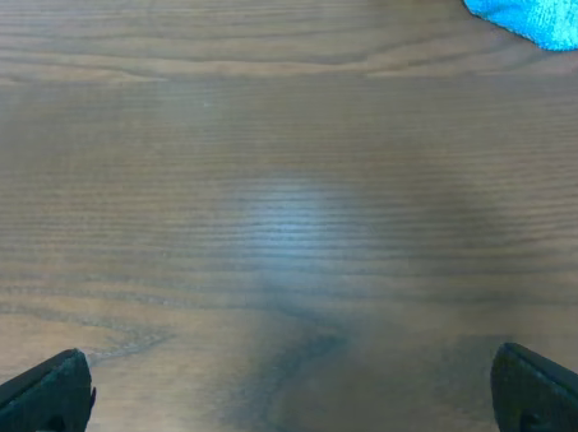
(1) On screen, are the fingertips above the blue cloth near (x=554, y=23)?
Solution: nope
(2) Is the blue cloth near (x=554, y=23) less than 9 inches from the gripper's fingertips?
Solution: nope
